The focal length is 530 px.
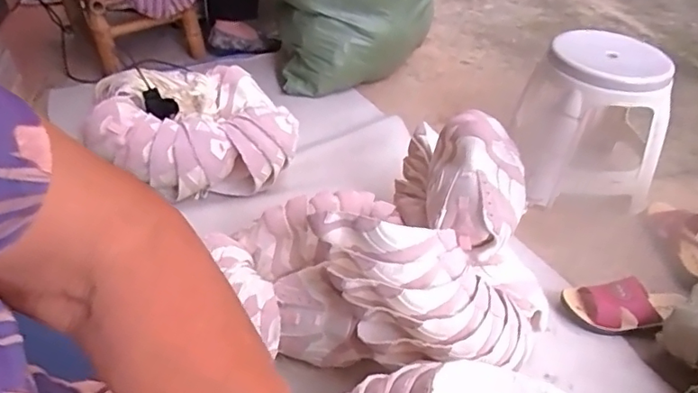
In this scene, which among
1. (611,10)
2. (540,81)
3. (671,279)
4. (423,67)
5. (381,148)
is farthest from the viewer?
(611,10)

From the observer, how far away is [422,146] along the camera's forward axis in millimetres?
956

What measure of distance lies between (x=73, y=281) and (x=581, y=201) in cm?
105.2

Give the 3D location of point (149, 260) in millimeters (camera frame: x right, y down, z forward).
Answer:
(-91, 29, 245)

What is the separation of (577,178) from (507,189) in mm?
399

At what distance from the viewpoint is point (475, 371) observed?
0.558 metres

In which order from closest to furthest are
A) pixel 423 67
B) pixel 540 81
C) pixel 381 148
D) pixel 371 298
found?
pixel 371 298 → pixel 540 81 → pixel 381 148 → pixel 423 67

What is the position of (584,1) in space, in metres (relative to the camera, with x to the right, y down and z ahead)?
(1.022, -0.847, 2.242)

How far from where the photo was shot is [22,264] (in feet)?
0.753

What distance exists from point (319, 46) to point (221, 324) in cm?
122.8

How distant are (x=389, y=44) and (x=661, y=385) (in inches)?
40.84

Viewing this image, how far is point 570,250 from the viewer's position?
1.046m

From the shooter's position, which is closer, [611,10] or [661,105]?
[661,105]

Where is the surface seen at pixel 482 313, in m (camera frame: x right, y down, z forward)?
(0.179, 0.157, 0.697)

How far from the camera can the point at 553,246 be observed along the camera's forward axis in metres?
1.058

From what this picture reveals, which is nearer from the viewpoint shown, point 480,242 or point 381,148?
point 480,242

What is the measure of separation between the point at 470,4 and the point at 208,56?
1165 mm

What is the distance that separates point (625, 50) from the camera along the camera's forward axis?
106.5cm

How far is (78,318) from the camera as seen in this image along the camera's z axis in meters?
0.257

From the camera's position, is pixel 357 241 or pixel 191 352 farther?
pixel 357 241

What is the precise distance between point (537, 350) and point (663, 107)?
55.4 cm

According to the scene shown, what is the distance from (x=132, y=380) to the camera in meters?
0.244

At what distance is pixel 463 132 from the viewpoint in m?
0.820
